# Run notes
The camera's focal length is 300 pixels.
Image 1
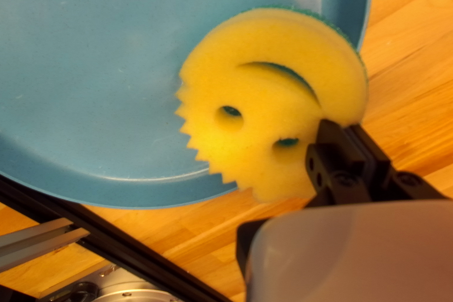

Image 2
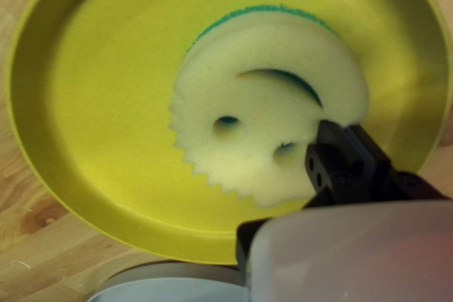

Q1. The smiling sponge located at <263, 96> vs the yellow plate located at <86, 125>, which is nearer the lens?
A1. The smiling sponge

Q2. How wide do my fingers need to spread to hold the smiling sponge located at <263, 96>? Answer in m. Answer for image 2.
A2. Approx. 0.076 metres

